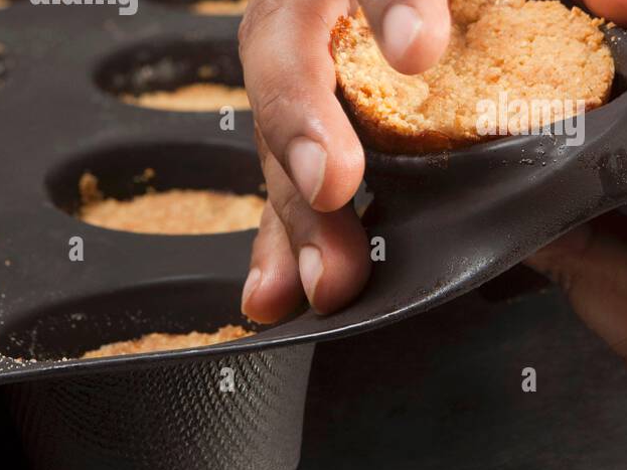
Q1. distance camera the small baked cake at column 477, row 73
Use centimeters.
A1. 46.9 centimeters or so.

